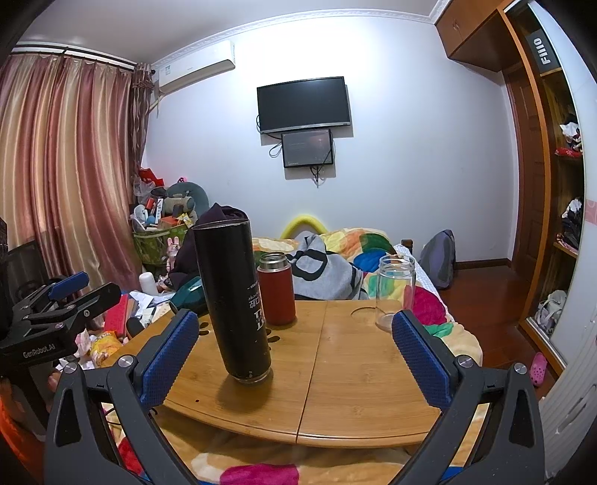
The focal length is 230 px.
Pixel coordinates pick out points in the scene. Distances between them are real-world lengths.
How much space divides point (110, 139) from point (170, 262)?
142.2cm

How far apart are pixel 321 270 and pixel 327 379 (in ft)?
1.486

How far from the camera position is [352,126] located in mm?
1613

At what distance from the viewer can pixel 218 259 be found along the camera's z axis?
21.3 cm

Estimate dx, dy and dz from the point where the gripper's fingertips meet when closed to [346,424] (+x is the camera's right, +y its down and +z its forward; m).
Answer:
(0.056, 0.153, 0.060)

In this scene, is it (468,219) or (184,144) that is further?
(184,144)

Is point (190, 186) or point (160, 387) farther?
point (190, 186)

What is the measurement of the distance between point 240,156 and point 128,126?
50.81 inches

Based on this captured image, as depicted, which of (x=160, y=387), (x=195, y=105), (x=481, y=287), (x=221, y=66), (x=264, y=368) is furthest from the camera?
(x=195, y=105)

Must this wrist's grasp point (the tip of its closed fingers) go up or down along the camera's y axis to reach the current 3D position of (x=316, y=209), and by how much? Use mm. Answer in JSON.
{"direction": "up", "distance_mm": 355}

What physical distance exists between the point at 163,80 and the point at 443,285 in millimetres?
3161

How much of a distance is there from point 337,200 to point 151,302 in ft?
4.957

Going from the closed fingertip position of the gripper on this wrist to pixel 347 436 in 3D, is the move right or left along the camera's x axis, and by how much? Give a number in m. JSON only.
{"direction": "right", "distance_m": 0.055}

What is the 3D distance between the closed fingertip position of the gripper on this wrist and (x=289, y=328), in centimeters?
28.3

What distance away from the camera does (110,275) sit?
145.7cm

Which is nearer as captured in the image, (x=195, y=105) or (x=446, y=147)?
(x=446, y=147)

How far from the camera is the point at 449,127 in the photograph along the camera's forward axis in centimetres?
142.5

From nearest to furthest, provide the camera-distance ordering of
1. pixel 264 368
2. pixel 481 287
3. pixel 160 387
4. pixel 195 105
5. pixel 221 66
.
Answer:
pixel 160 387, pixel 264 368, pixel 481 287, pixel 221 66, pixel 195 105

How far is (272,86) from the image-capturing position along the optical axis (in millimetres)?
1557

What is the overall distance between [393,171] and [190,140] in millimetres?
1851

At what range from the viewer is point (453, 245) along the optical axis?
4.974 ft

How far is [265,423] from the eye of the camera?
19.7 cm

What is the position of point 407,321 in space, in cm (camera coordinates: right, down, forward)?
(5.4, 3.5, 9.6)

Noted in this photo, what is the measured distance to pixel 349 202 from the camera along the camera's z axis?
180.8cm

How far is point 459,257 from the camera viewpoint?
5.710 feet

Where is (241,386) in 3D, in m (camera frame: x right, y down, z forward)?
(-0.067, 0.180, 0.256)

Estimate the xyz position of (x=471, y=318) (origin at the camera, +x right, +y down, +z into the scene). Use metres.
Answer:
(1.160, 0.458, 1.110)
